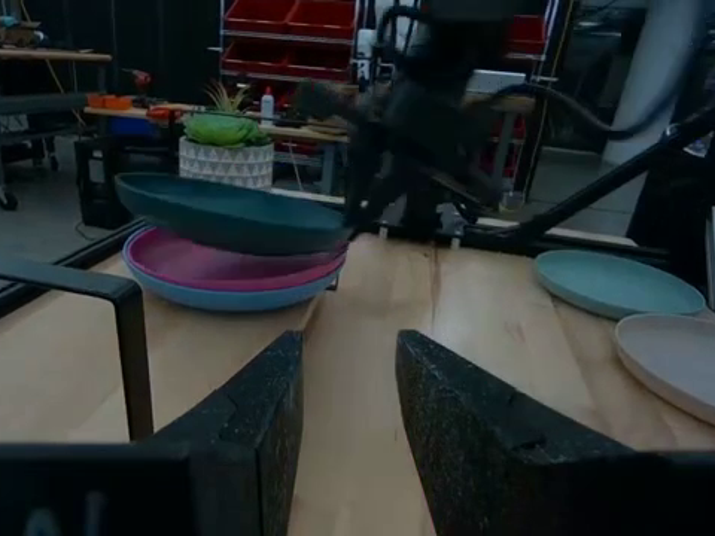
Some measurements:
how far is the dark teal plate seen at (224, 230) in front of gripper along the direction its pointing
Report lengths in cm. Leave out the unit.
25.7
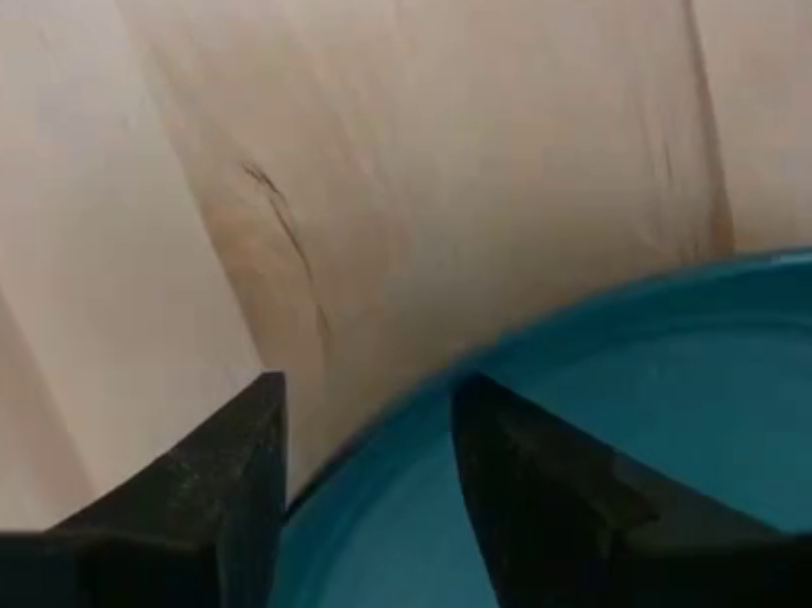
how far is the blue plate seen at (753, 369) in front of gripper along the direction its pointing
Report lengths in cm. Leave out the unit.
0.7
